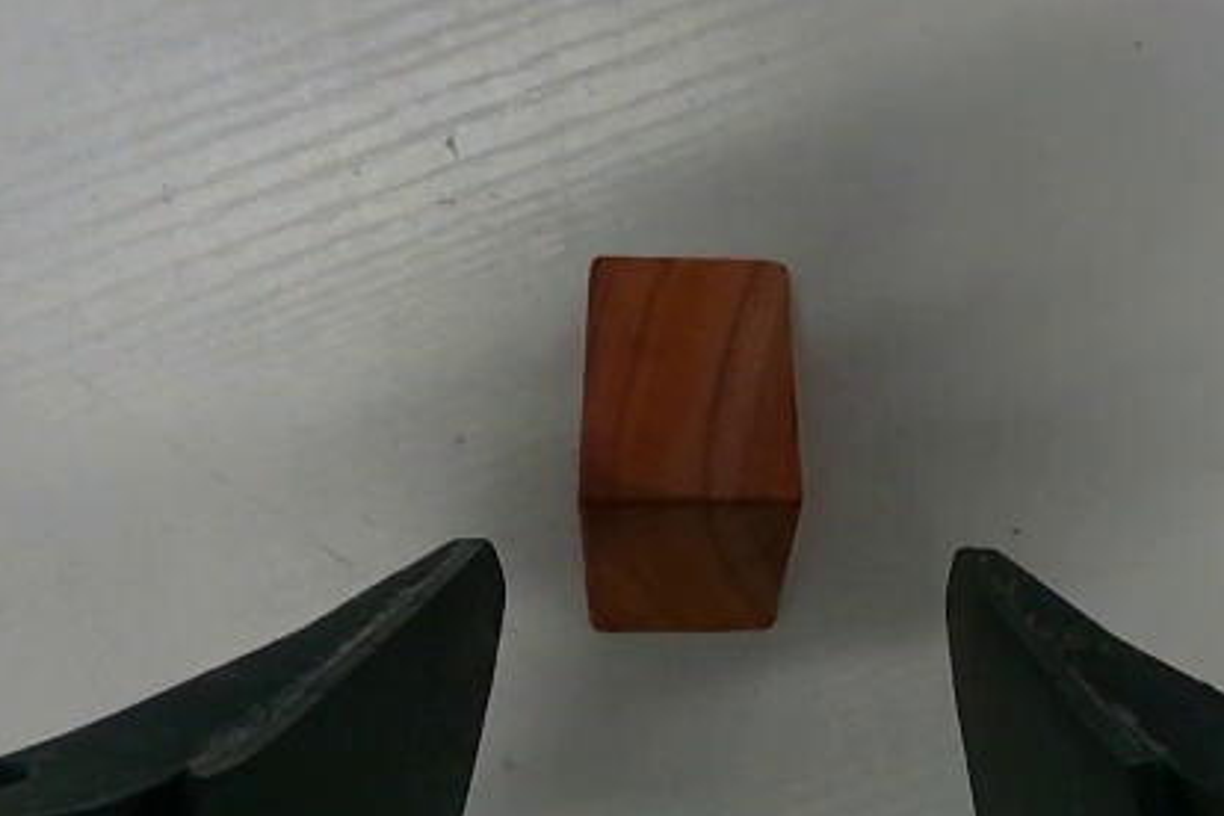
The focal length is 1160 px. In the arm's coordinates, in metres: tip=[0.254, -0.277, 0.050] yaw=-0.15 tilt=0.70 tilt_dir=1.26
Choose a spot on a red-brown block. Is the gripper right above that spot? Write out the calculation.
Red-brown block: pixel (690, 403)
Where the gripper would land: (718, 553)
Gap right in the picture ≈ -0.003 m
Gap up in the picture ≈ 0.020 m
Picture right, in the arm's axes = (cos(yaw), sin(yaw)) = (cos(-0.15), sin(-0.15)) = (0.989, -0.149)
Picture up, in the arm's axes = (-sin(yaw), cos(yaw)) = (0.149, 0.989)
Move = gap right × picture right + gap up × picture up = -0.003 × (0.989, -0.149) + 0.020 × (0.149, 0.989) = (0.000, 0.020) m
New position = tip + move = (0.254, -0.277) + (0.000, 0.020) = (0.254, -0.257) m
Length of the move = √(0.000² + 0.020²) = 0.02000 m
Lined up (within 0.02 m)? 0.02000 ≥ 0.02, so no
